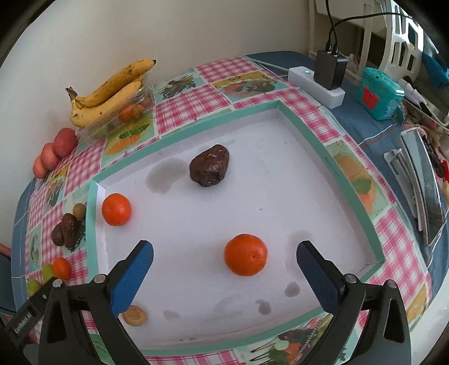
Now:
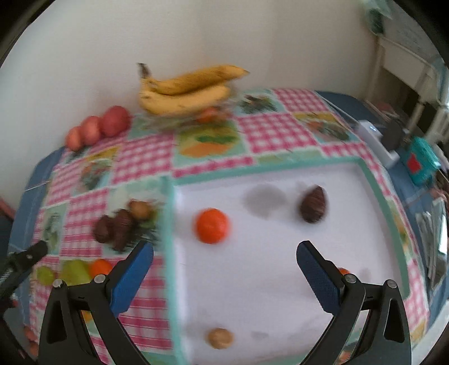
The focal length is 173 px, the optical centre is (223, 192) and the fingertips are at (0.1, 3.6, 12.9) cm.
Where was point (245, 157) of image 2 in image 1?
[152, 139]
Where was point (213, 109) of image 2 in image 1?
[130, 105]
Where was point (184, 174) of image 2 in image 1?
[102, 171]
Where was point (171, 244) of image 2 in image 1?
[93, 234]
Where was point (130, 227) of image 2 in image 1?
[73, 226]
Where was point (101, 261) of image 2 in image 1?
[59, 260]
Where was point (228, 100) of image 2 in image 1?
[138, 92]
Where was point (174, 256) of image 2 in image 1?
[97, 243]
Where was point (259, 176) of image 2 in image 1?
[159, 152]
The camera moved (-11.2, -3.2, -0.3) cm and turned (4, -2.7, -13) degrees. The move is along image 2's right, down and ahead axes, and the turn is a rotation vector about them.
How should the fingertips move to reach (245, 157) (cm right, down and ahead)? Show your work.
In image 1: (152, 139)
Lens distortion: too large to triangulate
Depth by eye ≈ 25.6 cm
Right of the camera ≈ 3.4 cm
Down from the camera ≈ -5.4 cm
From the fingertips = (right, down, depth) − fingertips = (3.4, -5.4, 25.6) − (0.1, 3.6, 12.9) = (3.3, -9.0, 12.7) cm
Between the fingers? no
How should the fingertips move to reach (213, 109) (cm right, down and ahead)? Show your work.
In image 1: (130, 105)
Lens distortion: too large to triangulate
Depth by eye ≈ 28.3 cm
Right of the camera ≈ -1.9 cm
Down from the camera ≈ -15.0 cm
From the fingertips = (right, down, depth) − fingertips = (-1.9, -15.0, 28.3) − (0.1, 3.6, 12.9) = (-2.0, -18.6, 15.4) cm
Between the fingers? no
